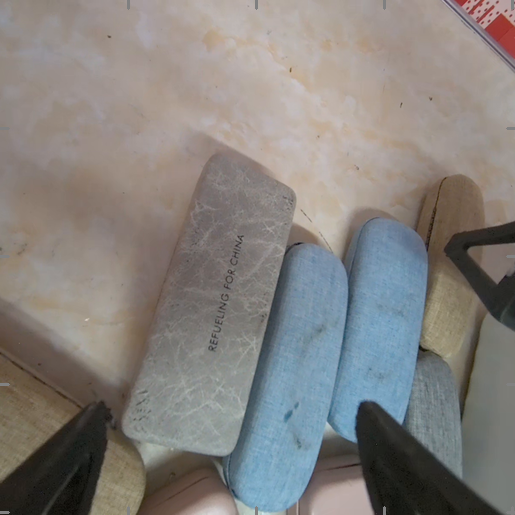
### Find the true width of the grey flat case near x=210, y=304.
Approximately 2.6 inches

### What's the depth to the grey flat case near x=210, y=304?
Approximately 6.5 inches

